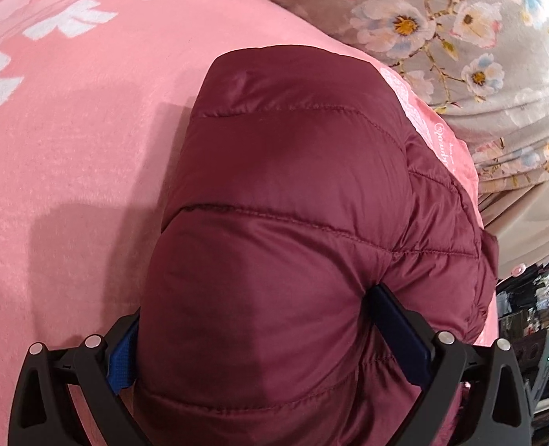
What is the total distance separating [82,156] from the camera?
10.9 centimetres

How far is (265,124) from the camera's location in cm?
9.5

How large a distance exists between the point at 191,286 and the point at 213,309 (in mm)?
11

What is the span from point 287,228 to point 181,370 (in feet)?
0.198

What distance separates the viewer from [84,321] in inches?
3.30

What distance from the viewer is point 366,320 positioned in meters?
0.102

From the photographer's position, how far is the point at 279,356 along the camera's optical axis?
0.071 meters

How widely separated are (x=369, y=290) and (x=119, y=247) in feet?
0.418

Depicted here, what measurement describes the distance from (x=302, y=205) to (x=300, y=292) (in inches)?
1.14

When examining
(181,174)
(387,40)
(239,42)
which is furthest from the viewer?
(387,40)

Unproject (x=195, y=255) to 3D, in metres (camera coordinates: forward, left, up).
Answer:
(0.075, 0.025, -0.011)

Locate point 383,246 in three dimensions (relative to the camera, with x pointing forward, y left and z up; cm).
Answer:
(10.0, -4.9, -1.1)

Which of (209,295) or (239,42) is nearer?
(209,295)

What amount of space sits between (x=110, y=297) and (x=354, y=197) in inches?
4.77

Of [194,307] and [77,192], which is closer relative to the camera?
[194,307]

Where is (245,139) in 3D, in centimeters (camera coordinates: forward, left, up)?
(9.2, 1.1, 3.3)

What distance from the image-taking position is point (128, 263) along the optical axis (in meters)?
0.107

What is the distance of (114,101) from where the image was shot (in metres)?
0.133

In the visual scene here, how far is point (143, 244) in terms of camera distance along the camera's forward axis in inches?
4.54

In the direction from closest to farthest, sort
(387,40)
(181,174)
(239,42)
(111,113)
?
(181,174)
(111,113)
(239,42)
(387,40)

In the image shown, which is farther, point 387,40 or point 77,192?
point 387,40

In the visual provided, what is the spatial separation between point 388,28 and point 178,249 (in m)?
0.651

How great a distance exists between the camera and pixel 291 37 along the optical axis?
321mm
